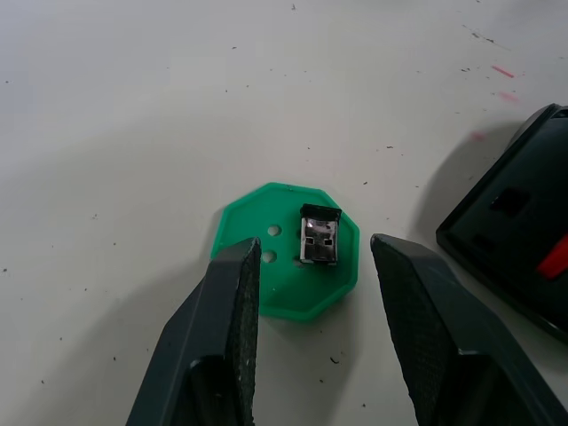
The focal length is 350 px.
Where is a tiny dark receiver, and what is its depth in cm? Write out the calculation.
Location: (319, 235)
Endpoints: (300, 233), (337, 235)
Apparent size = √((337 - 300)² + (235 - 233)²) = 37 px
True size ≈ 1.2 cm
Depth = focal length · true size / apparent size = 350 · 1.2 / 37 = 11.4 cm
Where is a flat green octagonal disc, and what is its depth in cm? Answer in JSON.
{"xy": [289, 258], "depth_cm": 11.3}
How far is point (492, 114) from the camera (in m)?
0.16
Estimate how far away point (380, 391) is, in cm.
9.5
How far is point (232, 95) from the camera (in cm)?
15.7
